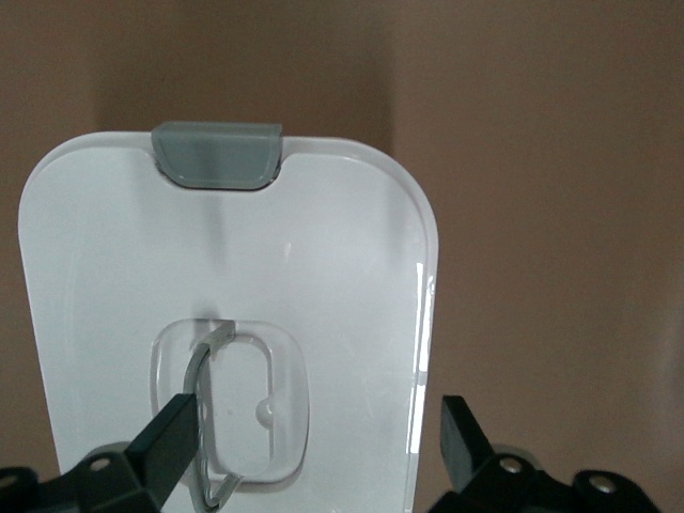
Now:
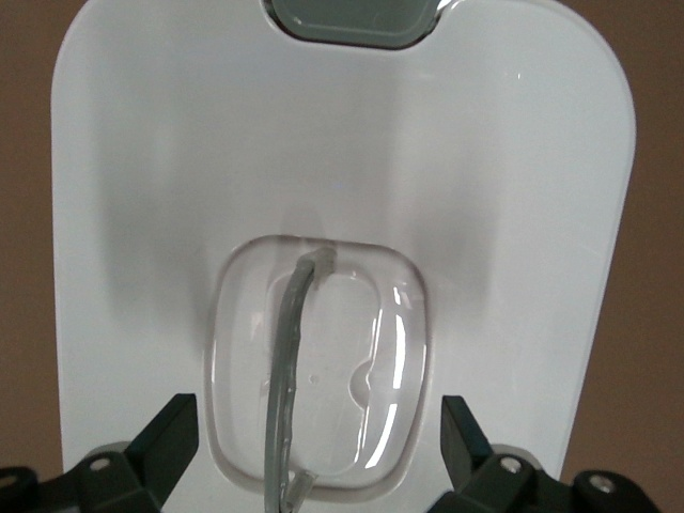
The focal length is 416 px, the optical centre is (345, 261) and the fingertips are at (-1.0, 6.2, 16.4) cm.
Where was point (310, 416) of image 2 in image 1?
[230, 437]
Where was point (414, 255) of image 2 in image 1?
[287, 327]
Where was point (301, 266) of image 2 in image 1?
[210, 337]
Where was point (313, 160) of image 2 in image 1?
[207, 267]
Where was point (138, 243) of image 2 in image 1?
[94, 329]
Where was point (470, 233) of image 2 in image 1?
[325, 310]
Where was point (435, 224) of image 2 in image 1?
[299, 306]
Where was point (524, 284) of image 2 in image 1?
[367, 342]
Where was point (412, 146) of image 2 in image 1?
[274, 255]
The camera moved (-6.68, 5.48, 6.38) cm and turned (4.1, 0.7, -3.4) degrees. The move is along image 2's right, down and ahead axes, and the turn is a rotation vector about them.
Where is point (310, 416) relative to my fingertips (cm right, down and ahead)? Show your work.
Match in image 1: (230, 437)
Lens distortion: small
With the camera's turn undone = (230, 437) rotated by (-4.1, -0.7, 3.4) degrees = (209, 466)
Parallax in x = 209 - 310 = -101 px
Pixels from centre = 209 - 345 = -136 px
Depth = (focal length * move right - pixels from centre * move ahead) / parallax = (416 * (-6.68) - (-136) * 6.38) / (-101) = (-2778.88 - (-867.68)) / (-101) = -1911.2 / (-101) = 18.9 cm
Right of the camera = (x - centre x) * depth / focal length = (310 - 345) * 18.9 / 416 = -1.6 cm
Down from the camera = (y - centre y) * depth / focal length = (416 - 261) * 18.9 / 416 = 7.0 cm
Offset = (right, down, depth) - fingertips = (-1.6, 7.0, 18.9) - (-1.0, 6.2, 16.4) = (-0.6, 0.8, 2.5) cm
Between the fingers? no
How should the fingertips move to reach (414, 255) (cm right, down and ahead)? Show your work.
Match in image 1: (287, 327)
Lens distortion: small
With the camera's turn undone = (287, 327) rotated by (-4.1, -0.7, 3.4) degrees = (276, 354)
Parallax in x = 276 - 414 = -138 px
Pixels from centre = 276 - 345 = -69 px
Depth = (focal length * move right - pixels from centre * move ahead) / parallax = (416 * (-6.68) - (-69) * 6.38) / (-138) = (-2778.88 - (-440.22)) / (-138) = -2338.66 / (-138) = 16.9 cm
Right of the camera = (x - centre x) * depth / focal length = (414 - 345) * 16.9 / 416 = 2.8 cm
Down from the camera = (y - centre y) * depth / focal length = (255 - 261) * 16.9 / 416 = -0.2 cm
Offset = (right, down, depth) - fingertips = (2.8, -0.2, 16.9) - (-1.0, 6.2, 16.4) = (3.8, -6.4, 0.5) cm
Between the fingers? no
